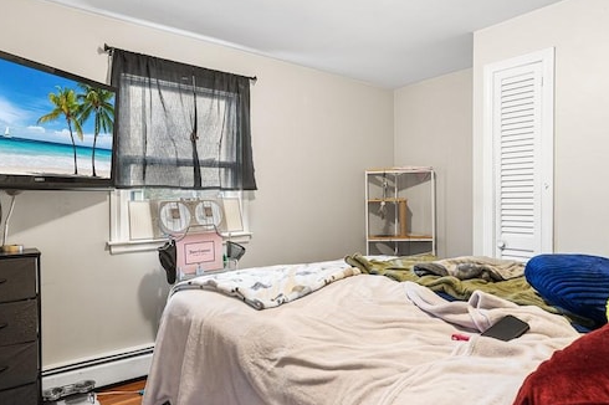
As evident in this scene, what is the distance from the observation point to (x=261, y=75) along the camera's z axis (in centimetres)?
362

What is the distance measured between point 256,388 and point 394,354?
0.42 m

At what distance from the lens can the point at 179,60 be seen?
3.15 meters

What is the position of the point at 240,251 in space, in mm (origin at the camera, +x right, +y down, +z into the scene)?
(-486, 375, 3054)

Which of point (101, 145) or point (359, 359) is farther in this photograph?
point (101, 145)

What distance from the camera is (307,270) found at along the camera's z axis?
2113mm

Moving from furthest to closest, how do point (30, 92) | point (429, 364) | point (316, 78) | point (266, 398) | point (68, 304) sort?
point (316, 78), point (68, 304), point (30, 92), point (266, 398), point (429, 364)

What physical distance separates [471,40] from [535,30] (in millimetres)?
558

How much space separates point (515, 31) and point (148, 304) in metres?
3.32

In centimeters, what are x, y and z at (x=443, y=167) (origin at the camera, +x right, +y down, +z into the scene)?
(146, -37, 426)

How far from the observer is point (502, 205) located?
9.82 ft

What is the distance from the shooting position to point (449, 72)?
13.6ft

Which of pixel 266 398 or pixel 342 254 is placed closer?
pixel 266 398

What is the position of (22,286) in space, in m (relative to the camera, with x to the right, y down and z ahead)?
(-1.49, 0.45, 2.12)

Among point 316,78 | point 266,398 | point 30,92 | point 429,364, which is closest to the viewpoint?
point 429,364

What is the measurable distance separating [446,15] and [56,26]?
2611 mm

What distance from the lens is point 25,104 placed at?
7.27 ft

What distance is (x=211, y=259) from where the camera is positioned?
288cm

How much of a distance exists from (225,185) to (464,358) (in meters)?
2.63

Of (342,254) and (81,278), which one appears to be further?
(342,254)

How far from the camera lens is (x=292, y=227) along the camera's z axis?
3819 mm

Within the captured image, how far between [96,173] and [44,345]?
1152 mm

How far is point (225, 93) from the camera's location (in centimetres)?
333
